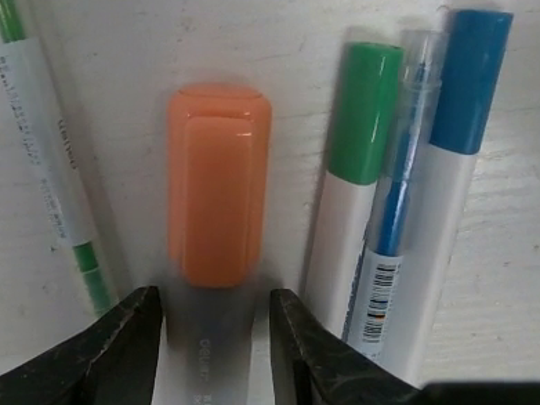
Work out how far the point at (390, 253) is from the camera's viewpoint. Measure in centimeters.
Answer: ~14.2 cm
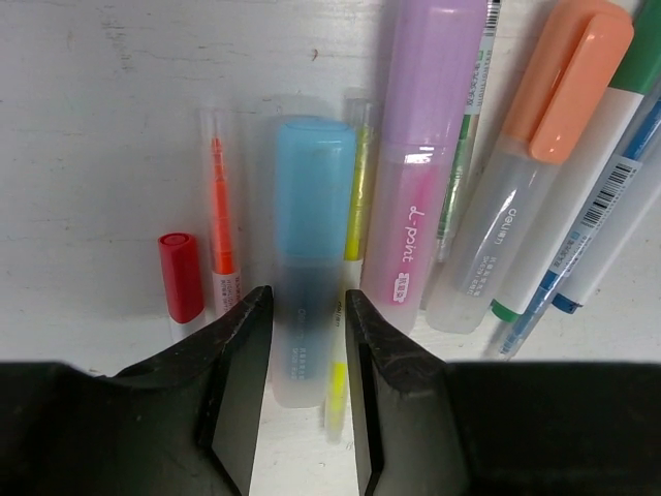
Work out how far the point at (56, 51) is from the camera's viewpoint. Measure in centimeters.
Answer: ~11.0 cm
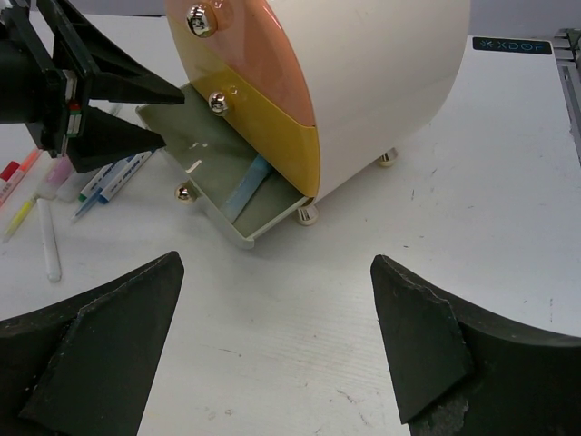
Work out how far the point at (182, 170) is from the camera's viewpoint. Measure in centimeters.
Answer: ~35.1 cm
